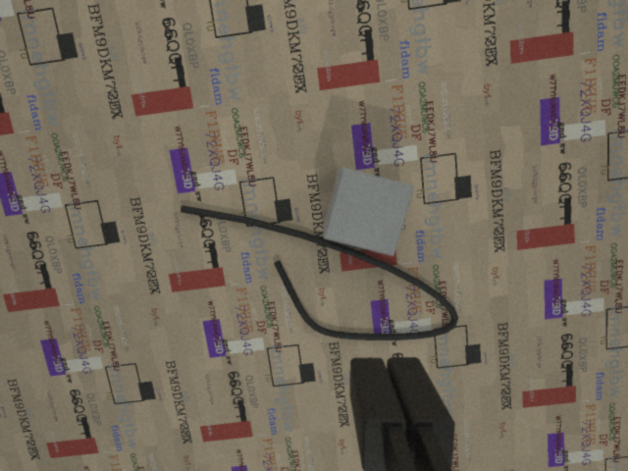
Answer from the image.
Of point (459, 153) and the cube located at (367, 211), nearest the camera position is the cube located at (367, 211).
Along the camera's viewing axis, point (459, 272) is 36 cm out.
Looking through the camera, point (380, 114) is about 34 cm away.
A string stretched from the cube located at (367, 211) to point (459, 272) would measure 13 cm.
